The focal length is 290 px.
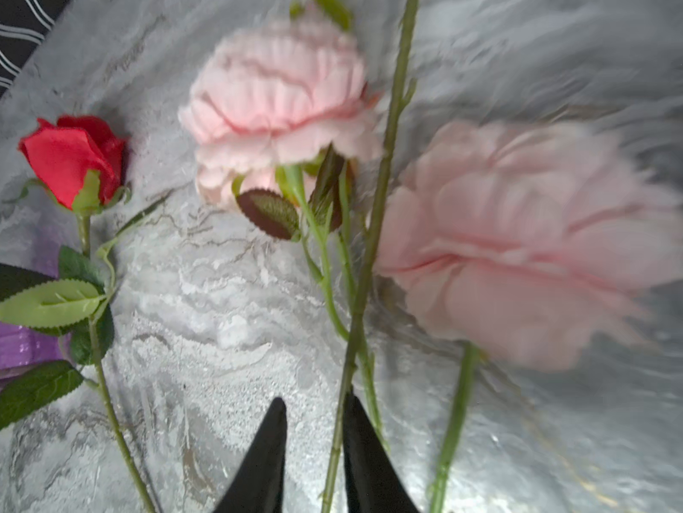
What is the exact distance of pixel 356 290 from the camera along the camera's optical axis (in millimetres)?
133

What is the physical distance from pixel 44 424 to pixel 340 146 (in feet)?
1.135

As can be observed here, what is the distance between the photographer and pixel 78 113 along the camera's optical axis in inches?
8.74

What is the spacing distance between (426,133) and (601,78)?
5.6cm

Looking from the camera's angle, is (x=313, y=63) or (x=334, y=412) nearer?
(x=313, y=63)

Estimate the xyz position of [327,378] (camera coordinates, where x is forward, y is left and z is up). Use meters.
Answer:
(0.139, 0.008, -0.054)

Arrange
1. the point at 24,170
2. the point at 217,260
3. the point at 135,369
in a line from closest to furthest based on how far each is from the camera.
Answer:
the point at 217,260 < the point at 135,369 < the point at 24,170

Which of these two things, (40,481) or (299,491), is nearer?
(299,491)

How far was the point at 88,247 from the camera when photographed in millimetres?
188

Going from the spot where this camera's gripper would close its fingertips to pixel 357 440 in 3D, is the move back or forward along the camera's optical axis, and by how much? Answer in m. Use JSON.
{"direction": "back", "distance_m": 0.021}

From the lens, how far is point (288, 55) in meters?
0.079

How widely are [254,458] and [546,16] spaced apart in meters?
0.163

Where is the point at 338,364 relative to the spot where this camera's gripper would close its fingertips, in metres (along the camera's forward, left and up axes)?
(0.042, -0.008, 0.001)

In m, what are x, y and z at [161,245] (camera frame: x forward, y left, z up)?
(0.182, 0.122, 0.007)

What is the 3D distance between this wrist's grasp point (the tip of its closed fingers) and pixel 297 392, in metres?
0.053

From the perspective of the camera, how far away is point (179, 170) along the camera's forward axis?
17.7 centimetres

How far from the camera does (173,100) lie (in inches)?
7.08

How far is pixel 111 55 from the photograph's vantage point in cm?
20.6

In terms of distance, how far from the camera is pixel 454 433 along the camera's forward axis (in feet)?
0.391

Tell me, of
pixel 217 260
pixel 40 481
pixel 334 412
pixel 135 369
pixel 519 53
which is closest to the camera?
pixel 519 53

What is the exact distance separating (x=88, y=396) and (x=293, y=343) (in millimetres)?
195

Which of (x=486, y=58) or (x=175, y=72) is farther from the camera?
(x=175, y=72)

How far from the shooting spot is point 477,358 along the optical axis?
0.384 ft

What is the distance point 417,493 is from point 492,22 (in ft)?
0.585

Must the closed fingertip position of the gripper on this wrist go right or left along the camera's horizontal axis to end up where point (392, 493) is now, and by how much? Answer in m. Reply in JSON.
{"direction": "right", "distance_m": 0.020}

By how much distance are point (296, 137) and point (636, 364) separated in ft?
0.412

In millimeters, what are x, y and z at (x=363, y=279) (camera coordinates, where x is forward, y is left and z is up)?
(121, -8, -9)
